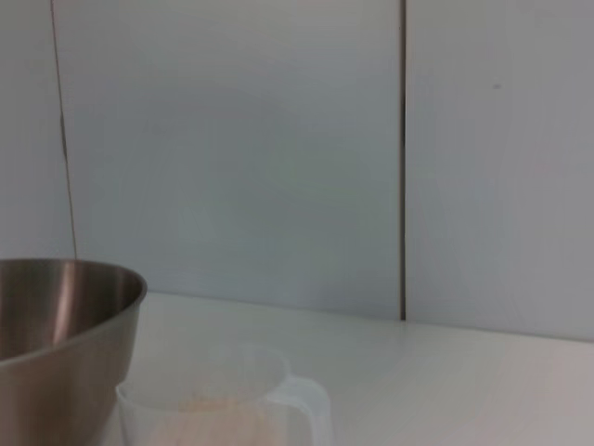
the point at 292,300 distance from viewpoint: 57 cm
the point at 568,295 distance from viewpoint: 47 cm
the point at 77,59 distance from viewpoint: 63 cm
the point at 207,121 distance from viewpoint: 58 cm
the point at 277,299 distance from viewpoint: 58 cm
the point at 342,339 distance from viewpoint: 49 cm
